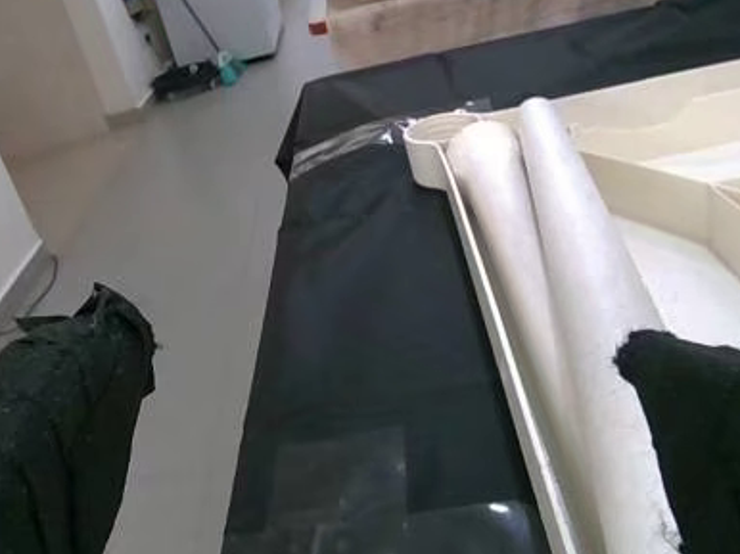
Question: Q: distance between the spot at pixel column 278, row 470 and the spot at pixel column 288, row 246? Give it in millimetres. Format: JSON
Answer: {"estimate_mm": 203}

Question: Q: distance between the spot at pixel column 485, row 338 and the spot at pixel column 37, row 342? Give it in millimetres. Format: JSON
Answer: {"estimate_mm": 289}

Question: Q: distance between the spot at pixel column 290, row 472 and the spot at pixel column 608, row 66? Give it in millimetres. Format: JSON
Answer: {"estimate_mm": 479}

Question: How far from the camera would you say the spot at pixel column 485, row 338 is? Give it in millimetres. Format: JSON
Answer: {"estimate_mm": 362}

